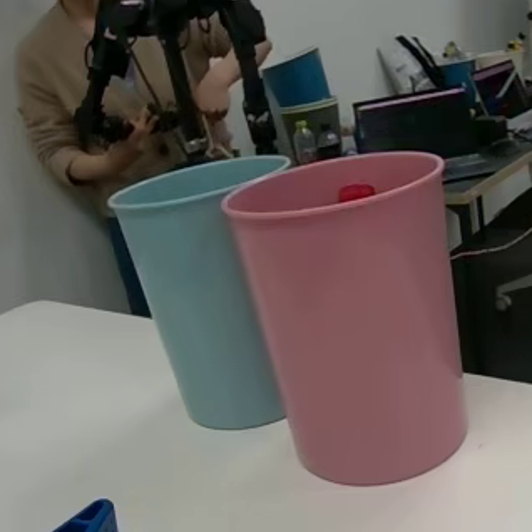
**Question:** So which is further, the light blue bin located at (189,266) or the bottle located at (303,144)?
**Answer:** The bottle, by depth.

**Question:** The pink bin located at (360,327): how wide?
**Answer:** Looks like 14.0 centimetres.

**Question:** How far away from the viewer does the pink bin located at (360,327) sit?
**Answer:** 44.3 centimetres.

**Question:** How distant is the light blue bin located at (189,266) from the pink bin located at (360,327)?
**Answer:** They're about 17.5 centimetres apart.

